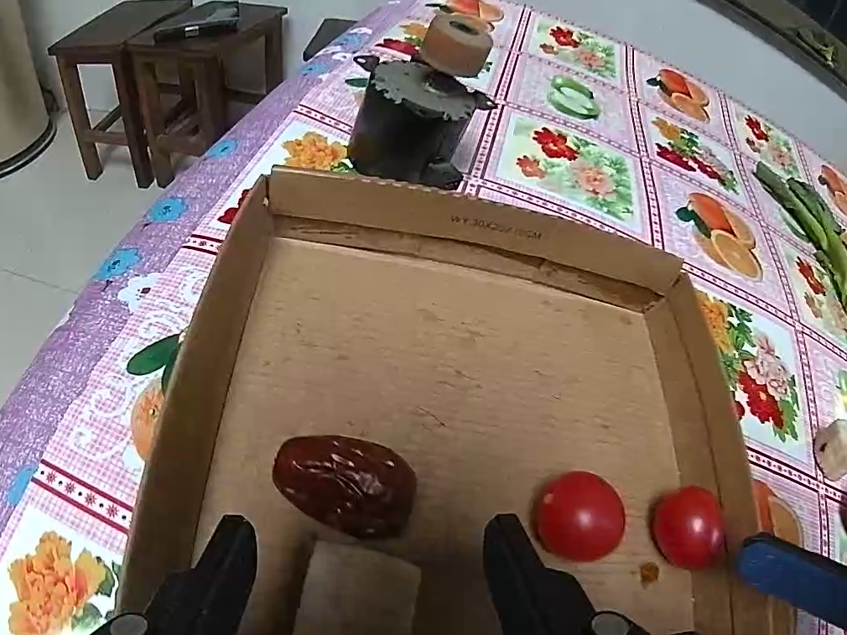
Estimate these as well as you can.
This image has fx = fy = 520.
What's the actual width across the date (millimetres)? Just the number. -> 28
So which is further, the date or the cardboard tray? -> cardboard tray
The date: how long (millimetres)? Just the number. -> 44
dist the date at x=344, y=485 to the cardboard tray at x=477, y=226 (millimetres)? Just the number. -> 128
